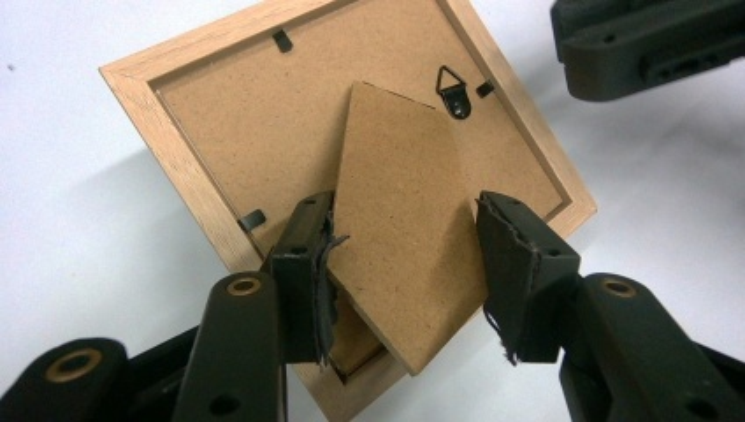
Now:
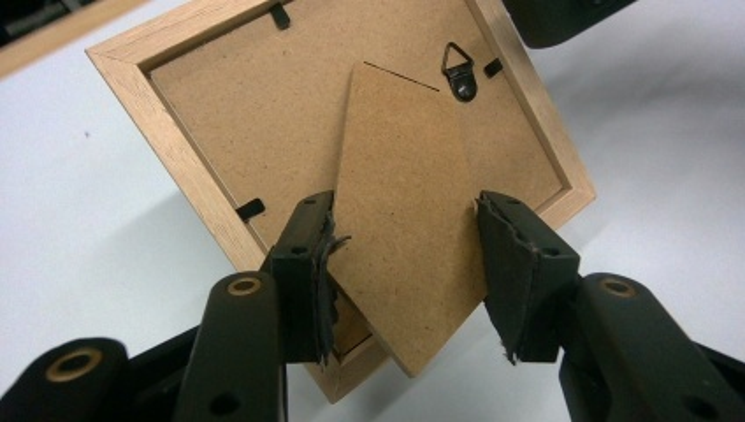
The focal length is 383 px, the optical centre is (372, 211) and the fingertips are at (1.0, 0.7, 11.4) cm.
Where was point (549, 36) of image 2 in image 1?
[599, 92]
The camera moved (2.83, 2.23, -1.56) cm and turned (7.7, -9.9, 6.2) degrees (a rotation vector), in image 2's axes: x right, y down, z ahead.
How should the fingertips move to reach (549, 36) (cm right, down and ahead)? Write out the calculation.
Same point in image 1: (599, 92)
Lens distortion: small
Without the rotation = (599, 92) rotated by (-7.7, 9.9, -6.2) degrees = (674, 106)
Disparity in x = 674 - 549 = 125 px
Pixels from centre = 674 - 372 = 302 px
Depth = (focal length · move right - pixels from centre · move ahead) / disparity = (383 · 2.83 - 302 · (-1.56)) / 125 = (1083.89 - (-471.12)) / 125 = 1555.01 / 125 = 12.4 cm
Right of the camera = (x - centre x) · depth / focal length = (549 - 372) · 12.4 / 383 = 5.7 cm
Down from the camera = (y - centre y) · depth / focal length = (36 - 211) · 12.4 / 383 = -5.7 cm
From the fingertips = (right, down, depth) - fingertips = (5.7, -5.7, 12.4) - (1.0, 0.7, 11.4) = (4.7, -6.4, 1.0) cm
Between the fingers? no
